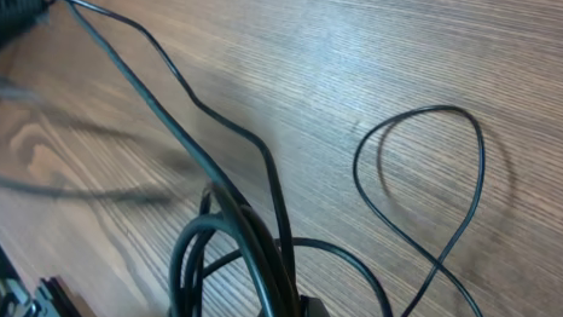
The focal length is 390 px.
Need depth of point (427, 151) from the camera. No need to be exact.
29 cm

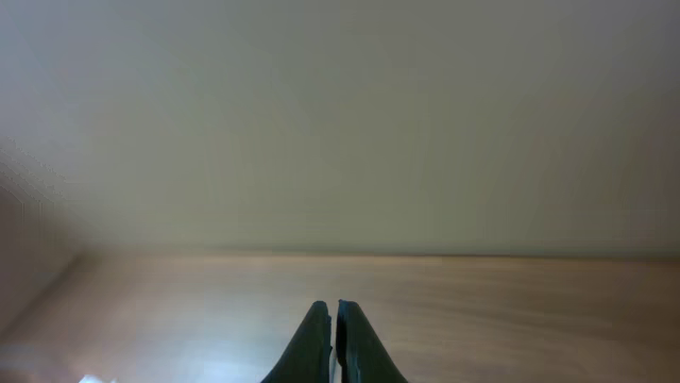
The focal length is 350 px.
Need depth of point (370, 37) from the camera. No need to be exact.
40 cm

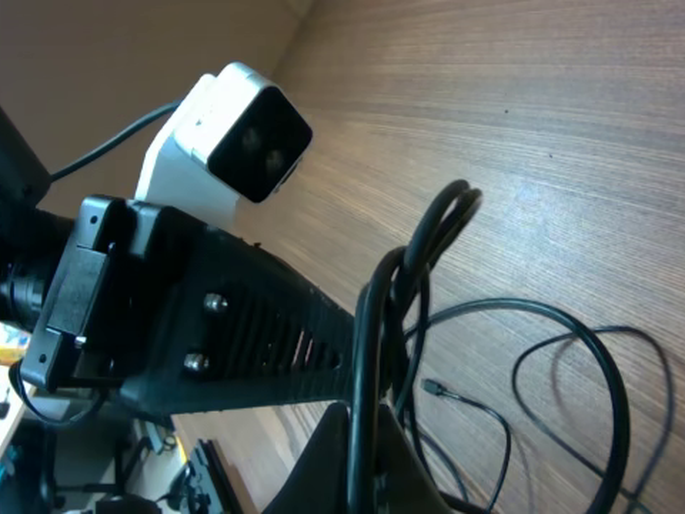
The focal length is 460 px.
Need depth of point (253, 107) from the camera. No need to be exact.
18 cm

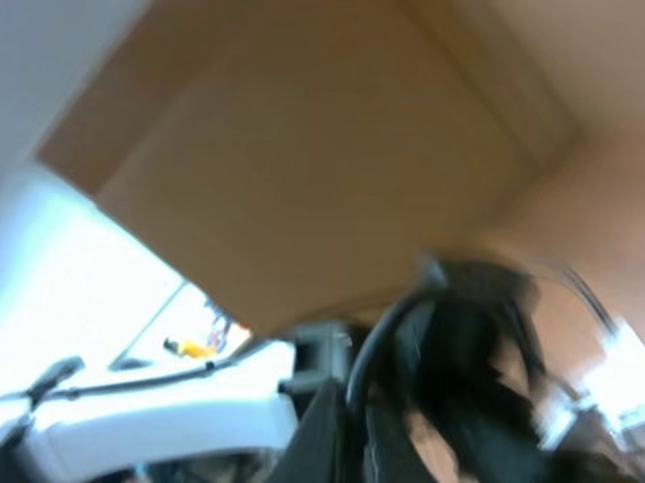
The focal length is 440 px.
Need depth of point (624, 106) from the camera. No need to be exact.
68 cm

